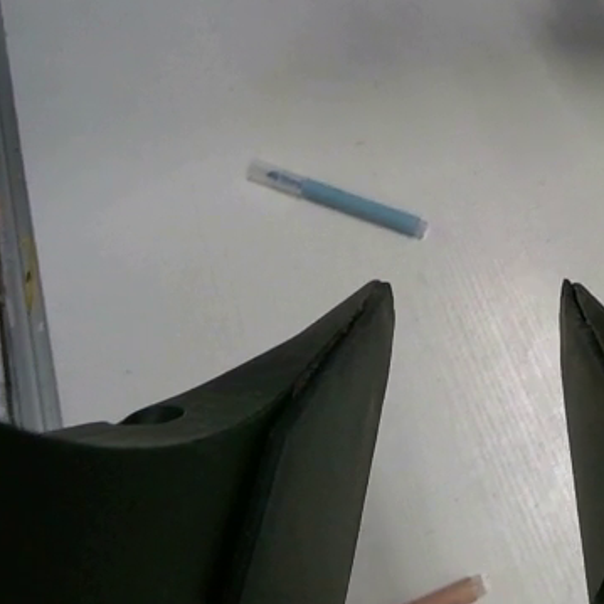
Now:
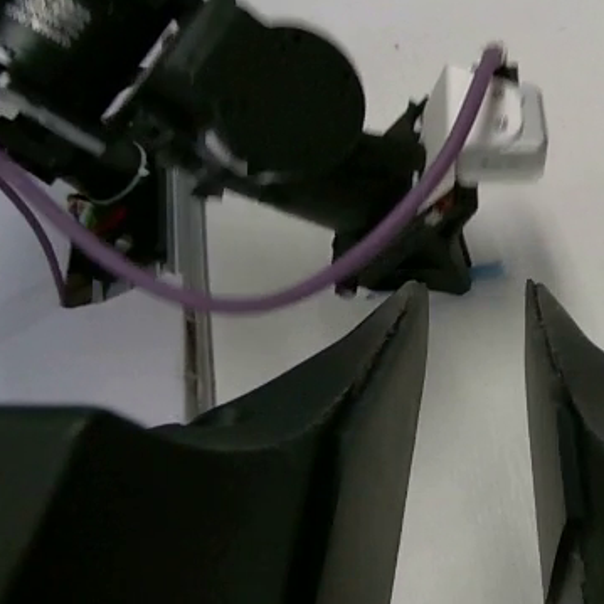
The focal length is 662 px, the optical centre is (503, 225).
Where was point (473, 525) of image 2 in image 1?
[407, 465]
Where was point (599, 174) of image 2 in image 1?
[530, 111]
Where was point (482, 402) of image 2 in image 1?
[411, 337]
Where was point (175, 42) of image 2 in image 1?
moved
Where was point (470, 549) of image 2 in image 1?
[405, 490]
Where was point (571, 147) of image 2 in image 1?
[499, 79]
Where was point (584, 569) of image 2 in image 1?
on the gripper
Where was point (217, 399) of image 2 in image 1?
[44, 328]
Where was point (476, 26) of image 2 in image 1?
out of view
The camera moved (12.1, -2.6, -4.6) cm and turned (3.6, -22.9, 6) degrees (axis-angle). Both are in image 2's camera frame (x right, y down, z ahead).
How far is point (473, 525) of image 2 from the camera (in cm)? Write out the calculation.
Same point in image 1: (407, 465)
Lens distortion: small
With the camera's turn undone = (407, 465) rotated by (-3.6, 22.9, -6) degrees = (707, 517)
Disparity in x = 707 - 473 = 234 px
Pixels from centre = 707 - 503 = 204 px
Depth = (focal length * move right - pixels from centre * move ahead) / disparity = (662 * 12.1 - 204 * (-4.6)) / 234 = (8010.2 - (-938.4)) / 234 = 8948.6 / 234 = 38.2 cm
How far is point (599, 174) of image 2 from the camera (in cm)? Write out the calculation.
Same point in image 1: (530, 111)
Lens distortion: small
With the camera's turn undone = (530, 111) rotated by (-3.6, 22.9, -6) degrees = (801, 127)
Disparity in x = 801 - 599 = 202 px
Pixels from centre = 801 - 503 = 298 px
Depth = (focal length * move right - pixels from centre * move ahead) / disparity = (662 * 12.1 - 298 * (-4.6)) / 202 = (8010.2 - (-1370.8)) / 202 = 9381 / 202 = 46.4 cm
